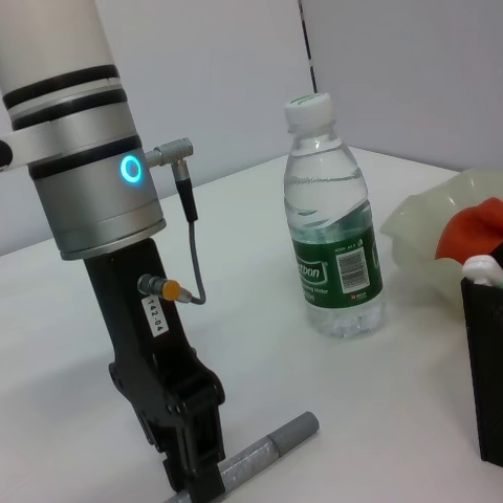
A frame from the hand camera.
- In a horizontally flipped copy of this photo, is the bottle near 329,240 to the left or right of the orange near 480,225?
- Right.
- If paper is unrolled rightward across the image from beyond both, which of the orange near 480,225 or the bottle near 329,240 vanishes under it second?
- The orange.
